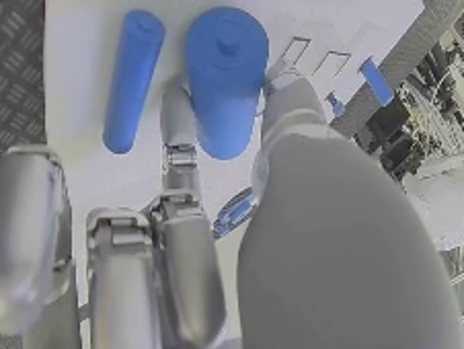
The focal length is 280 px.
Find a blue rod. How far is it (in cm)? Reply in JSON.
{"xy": [132, 83], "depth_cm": 9.5}
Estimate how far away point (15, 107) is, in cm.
8.2
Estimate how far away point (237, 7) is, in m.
0.113
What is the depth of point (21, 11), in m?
0.062
